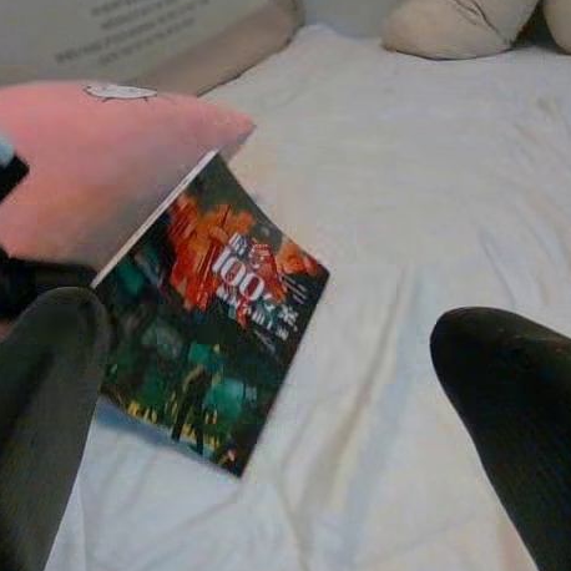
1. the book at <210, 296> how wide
14.0 centimeters
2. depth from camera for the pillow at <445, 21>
90.7 centimeters
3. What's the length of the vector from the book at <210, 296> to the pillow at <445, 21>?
83.3 centimeters
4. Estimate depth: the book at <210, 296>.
35.1 centimeters
